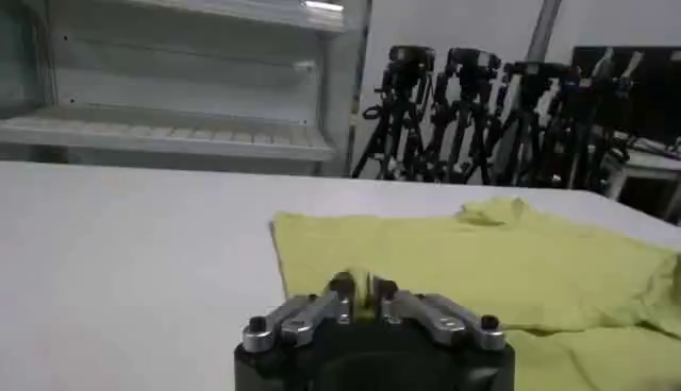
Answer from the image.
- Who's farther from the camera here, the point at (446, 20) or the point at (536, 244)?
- the point at (446, 20)
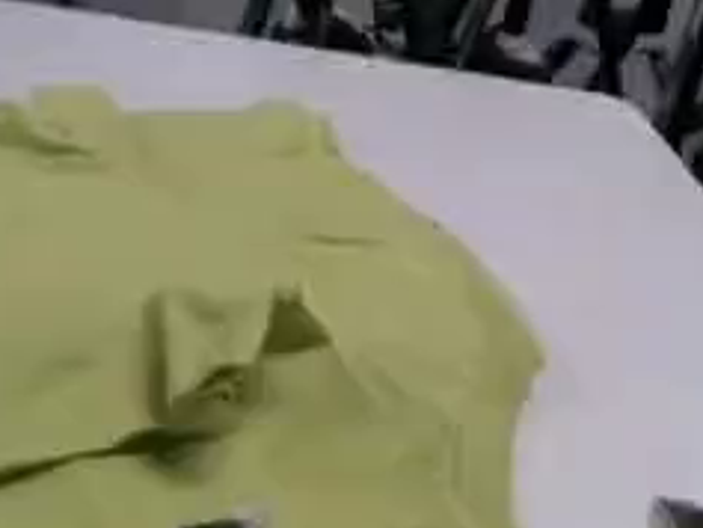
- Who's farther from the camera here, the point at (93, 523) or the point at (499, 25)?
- the point at (499, 25)
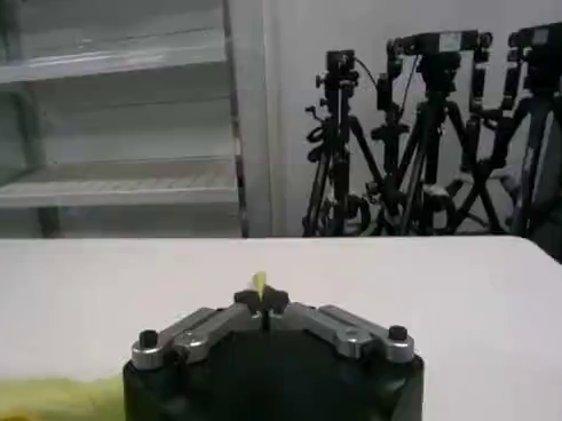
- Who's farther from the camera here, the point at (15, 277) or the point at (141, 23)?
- the point at (141, 23)
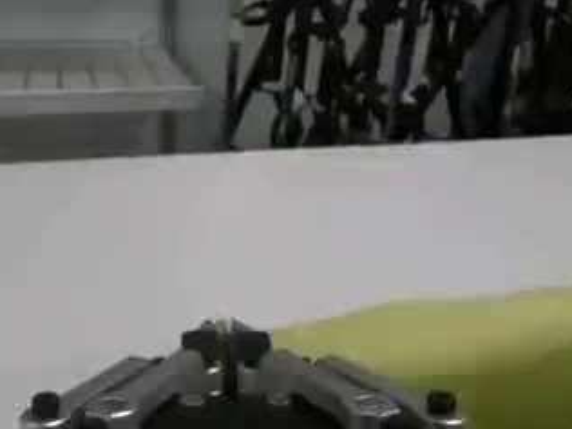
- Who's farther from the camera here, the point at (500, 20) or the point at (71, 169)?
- the point at (500, 20)
